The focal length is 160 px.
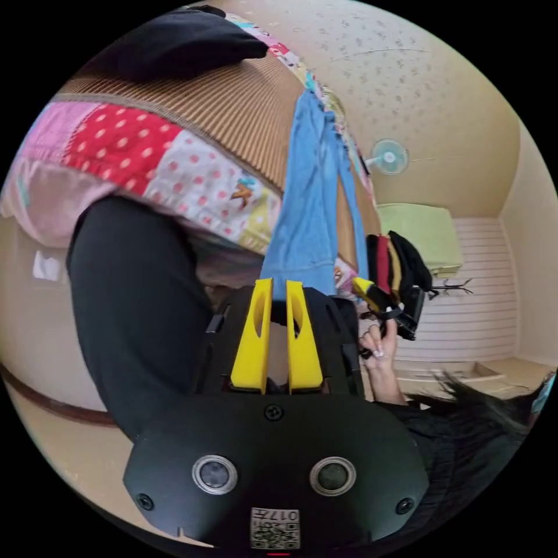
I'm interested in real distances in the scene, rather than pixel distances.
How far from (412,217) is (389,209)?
0.368 m

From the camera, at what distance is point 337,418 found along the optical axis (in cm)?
4.3

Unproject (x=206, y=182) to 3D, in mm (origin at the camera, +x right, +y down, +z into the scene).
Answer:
(-84, -114, 149)

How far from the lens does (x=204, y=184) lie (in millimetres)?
149

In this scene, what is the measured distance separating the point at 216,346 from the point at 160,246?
129 millimetres

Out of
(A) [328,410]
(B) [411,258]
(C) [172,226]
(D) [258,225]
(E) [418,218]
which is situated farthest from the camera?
(E) [418,218]

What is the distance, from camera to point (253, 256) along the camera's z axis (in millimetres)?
251

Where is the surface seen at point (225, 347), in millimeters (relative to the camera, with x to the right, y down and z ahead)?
(-27, 30, 73)

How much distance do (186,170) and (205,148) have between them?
0.036 meters

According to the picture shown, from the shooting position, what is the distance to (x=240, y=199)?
0.604 ft

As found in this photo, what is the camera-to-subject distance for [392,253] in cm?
73.1

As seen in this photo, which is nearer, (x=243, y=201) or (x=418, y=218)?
(x=243, y=201)

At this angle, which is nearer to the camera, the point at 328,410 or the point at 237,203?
the point at 328,410

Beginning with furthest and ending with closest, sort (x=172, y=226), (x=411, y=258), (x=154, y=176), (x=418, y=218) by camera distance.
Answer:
(x=418, y=218)
(x=411, y=258)
(x=172, y=226)
(x=154, y=176)

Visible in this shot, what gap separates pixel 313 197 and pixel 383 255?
636 mm

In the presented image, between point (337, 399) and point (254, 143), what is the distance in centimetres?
29.0

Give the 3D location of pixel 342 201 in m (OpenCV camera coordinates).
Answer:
(0.189, -0.266, 0.459)

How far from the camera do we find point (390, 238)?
762 millimetres

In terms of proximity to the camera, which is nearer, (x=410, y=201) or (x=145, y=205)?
(x=145, y=205)

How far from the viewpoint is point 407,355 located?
1989 millimetres

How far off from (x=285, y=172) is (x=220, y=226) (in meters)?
0.147

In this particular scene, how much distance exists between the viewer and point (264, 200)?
0.210 meters

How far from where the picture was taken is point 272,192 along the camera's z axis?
0.218 m
